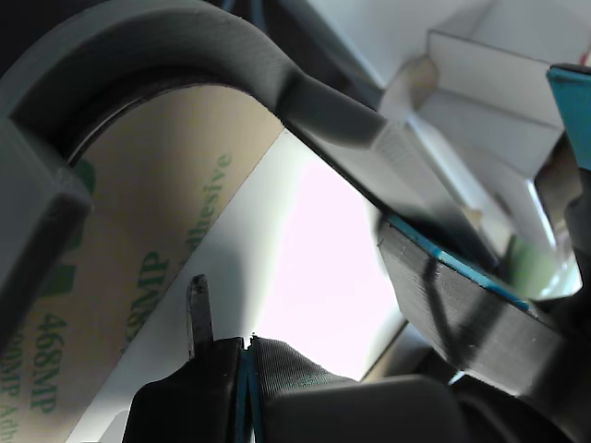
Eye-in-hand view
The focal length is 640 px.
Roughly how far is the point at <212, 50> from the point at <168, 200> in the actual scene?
~1.0 inches
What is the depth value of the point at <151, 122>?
~3.4 inches
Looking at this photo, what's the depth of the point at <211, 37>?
~3.7 inches
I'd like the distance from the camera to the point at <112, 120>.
~3.2 inches
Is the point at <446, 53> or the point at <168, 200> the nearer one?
The point at <168, 200>
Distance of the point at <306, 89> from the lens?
~4.4 inches
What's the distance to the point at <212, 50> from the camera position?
~3.8 inches
